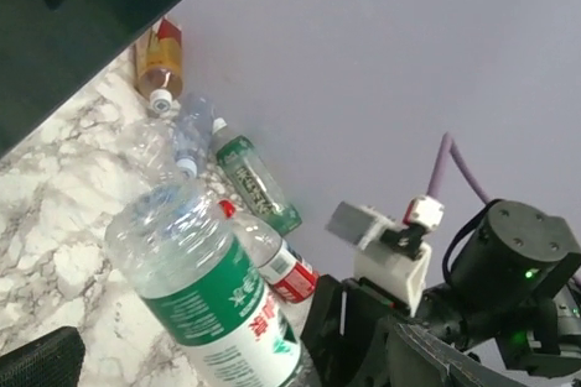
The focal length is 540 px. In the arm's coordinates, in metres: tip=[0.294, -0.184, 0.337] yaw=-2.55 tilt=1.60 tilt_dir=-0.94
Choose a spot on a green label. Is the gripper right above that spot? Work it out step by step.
Green label: pixel (205, 309)
Going straight down, the gripper lands: below the picture
Gap right in the picture ≈ 0.057 m
Gap up in the picture ≈ 0.087 m
Picture right, in the arm's axes = (cos(yaw), sin(yaw)) = (cos(-2.55), sin(-2.55)) = (-0.830, -0.558)
Picture up, in the arm's axes = (-sin(yaw), cos(yaw)) = (0.558, -0.830)
Move = gap right × picture right + gap up × picture up = 0.057 × (-0.830, -0.558) + 0.087 × (0.558, -0.830) = (0.001, -0.104) m
Target = tip + move = (0.294, -0.184) + (0.001, -0.104) = (0.295, -0.288) m
Length of the move = √(0.001² + (-0.104)²) = 0.104 m
Lined up (within 0.02 m)? 0.104 ≥ 0.02, so no
